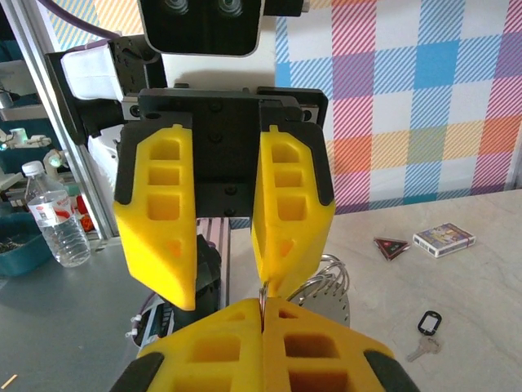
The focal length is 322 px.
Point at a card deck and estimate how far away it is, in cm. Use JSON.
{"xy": [443, 238], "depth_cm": 58.7}
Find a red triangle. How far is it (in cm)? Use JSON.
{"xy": [391, 246], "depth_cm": 60.5}
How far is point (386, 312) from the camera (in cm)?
48.2
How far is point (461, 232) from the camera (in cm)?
59.6
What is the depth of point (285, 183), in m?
0.12
